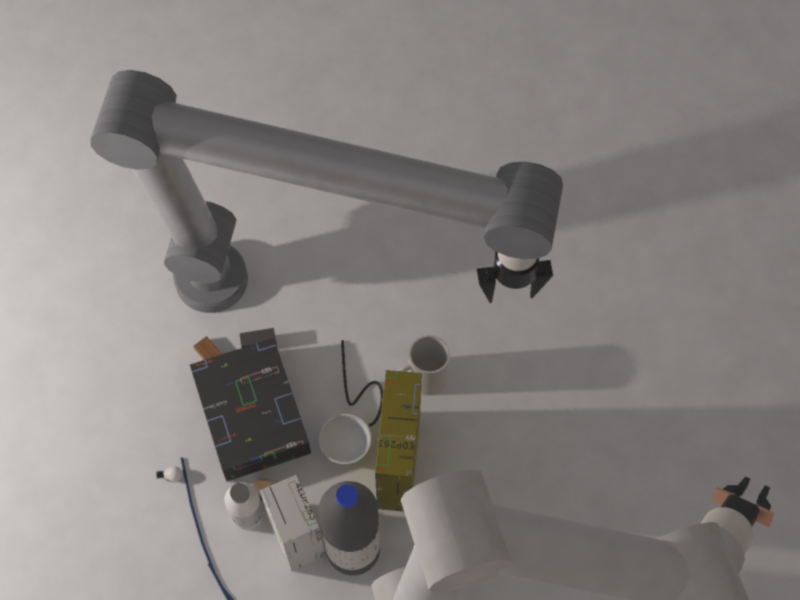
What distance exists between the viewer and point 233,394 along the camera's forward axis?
230.6 cm

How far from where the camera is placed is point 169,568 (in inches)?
88.43

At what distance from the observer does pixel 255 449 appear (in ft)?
7.437

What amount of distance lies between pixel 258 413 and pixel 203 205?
1.173 feet

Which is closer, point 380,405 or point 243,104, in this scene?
point 380,405

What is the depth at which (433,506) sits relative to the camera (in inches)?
65.50

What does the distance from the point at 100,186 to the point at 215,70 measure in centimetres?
31.9

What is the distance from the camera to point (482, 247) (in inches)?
97.86

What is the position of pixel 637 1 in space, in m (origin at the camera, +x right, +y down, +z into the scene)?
(0.464, -0.583, 2.707)

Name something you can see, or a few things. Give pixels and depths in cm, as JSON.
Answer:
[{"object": "bottle", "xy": [350, 527], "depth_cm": 201.5}]

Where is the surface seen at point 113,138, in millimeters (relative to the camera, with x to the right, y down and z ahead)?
(-400, -226, 1938)

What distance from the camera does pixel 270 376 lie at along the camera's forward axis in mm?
2319

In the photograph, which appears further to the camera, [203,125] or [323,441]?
[323,441]

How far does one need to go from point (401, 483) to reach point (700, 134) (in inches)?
36.41

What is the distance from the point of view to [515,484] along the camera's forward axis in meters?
2.304

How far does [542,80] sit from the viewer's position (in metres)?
2.632

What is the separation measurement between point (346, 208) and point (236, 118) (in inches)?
22.39

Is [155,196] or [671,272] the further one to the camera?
[671,272]
